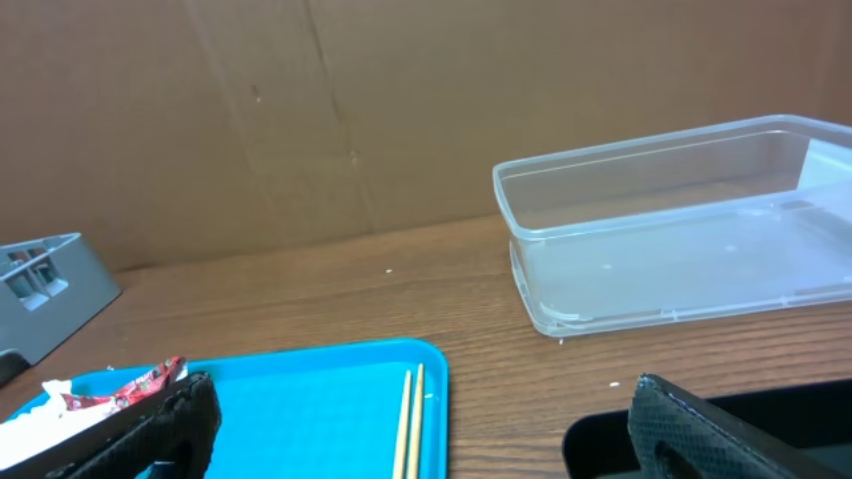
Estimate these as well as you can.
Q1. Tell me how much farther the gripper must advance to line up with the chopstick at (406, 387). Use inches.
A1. Around 7.7 inches to go.

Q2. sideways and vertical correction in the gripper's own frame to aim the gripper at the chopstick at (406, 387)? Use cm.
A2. Move 1.4 centimetres left and 18.3 centimetres down.

